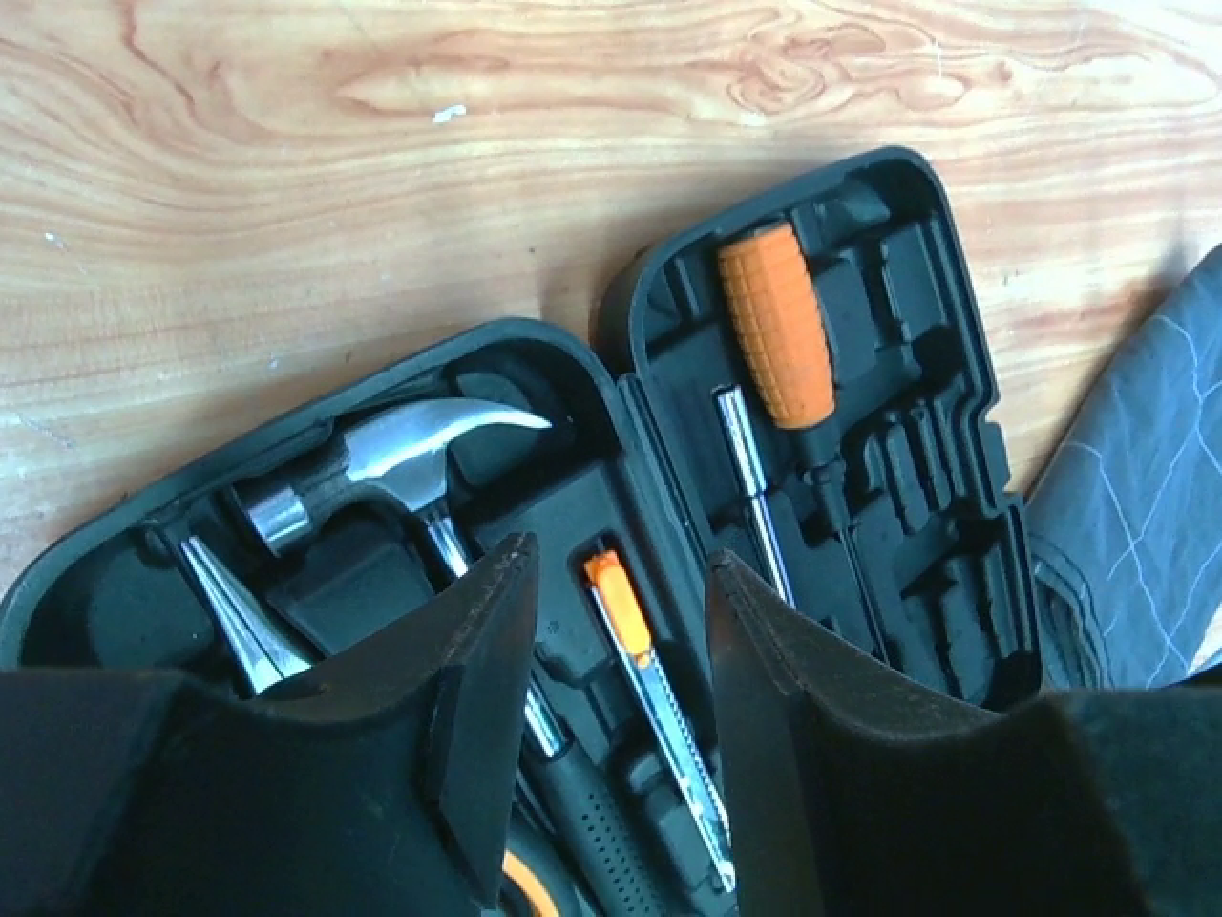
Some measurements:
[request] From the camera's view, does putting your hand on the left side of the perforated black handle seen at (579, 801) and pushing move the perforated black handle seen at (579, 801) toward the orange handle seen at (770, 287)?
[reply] yes
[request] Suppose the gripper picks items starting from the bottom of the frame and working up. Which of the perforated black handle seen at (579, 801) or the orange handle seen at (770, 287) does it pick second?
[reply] the orange handle
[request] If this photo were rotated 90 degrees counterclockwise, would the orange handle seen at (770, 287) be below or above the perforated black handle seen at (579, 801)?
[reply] above
